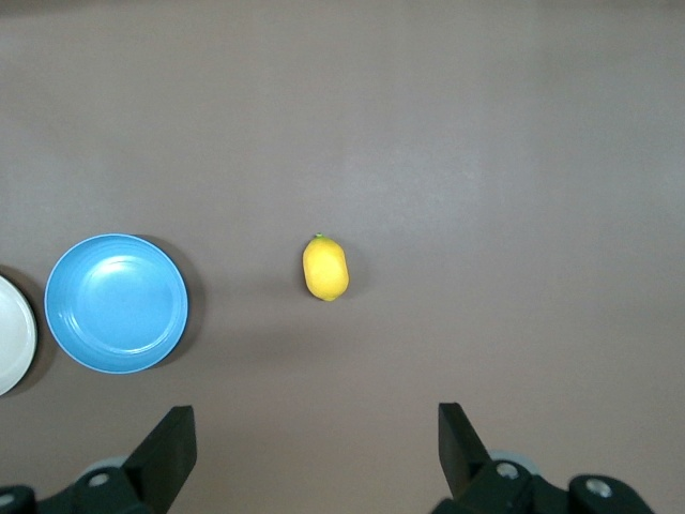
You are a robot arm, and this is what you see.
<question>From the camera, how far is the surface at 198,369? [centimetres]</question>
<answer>Depth: 61 centimetres.</answer>
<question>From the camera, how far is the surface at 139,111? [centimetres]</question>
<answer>Depth: 58 centimetres.</answer>
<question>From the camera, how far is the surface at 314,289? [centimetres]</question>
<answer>Depth: 55 centimetres.</answer>
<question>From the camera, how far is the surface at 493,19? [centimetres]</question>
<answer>Depth: 59 centimetres.</answer>
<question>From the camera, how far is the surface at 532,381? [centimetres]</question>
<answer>Depth: 62 centimetres.</answer>
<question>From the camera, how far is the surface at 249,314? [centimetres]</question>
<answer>Depth: 60 centimetres.</answer>
